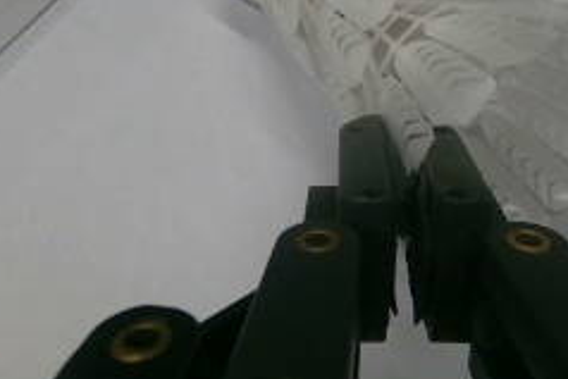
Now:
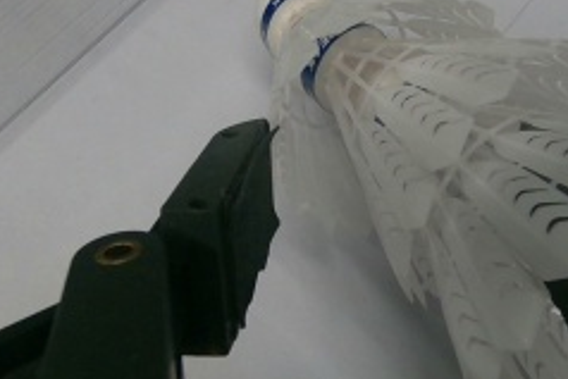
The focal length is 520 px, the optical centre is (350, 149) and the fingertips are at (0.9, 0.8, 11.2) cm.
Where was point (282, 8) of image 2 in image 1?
out of view
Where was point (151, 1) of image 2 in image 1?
out of view
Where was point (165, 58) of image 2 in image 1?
[127, 6]
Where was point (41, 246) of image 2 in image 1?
[13, 182]
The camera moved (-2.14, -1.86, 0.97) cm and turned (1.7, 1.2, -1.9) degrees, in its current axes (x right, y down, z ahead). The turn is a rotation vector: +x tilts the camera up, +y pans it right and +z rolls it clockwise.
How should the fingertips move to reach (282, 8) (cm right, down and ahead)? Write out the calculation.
Same point in image 1: out of view, so can't triangulate
Depth by eye ≈ 14.7 cm
Right of the camera = (x - centre x) * depth / focal length = (282 - 350) * 14.7 / 520 = -1.9 cm
Down from the camera = (y - centre y) * depth / focal length = (8 - 149) * 14.7 / 520 = -4.0 cm
From the fingertips = (right, down, depth) - fingertips = (-1.9, -4.0, 14.7) - (0.9, 0.8, 11.2) = (-2.8, -4.8, 3.5) cm
If I closed now, would that point be between the fingertips? no
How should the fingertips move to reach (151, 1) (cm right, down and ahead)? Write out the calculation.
Same point in image 1: out of view, so can't triangulate
Depth by eye ≈ 19.9 cm
Right of the camera = (x - centre x) * depth / focal length = (151 - 350) * 19.9 / 520 = -7.6 cm
Down from the camera = (y - centre y) * depth / focal length = (1 - 149) * 19.9 / 520 = -5.7 cm
From the fingertips = (right, down, depth) - fingertips = (-7.6, -5.7, 19.9) - (0.9, 0.8, 11.2) = (-8.5, -6.5, 8.7) cm
If I closed now, would that point be between the fingertips? no
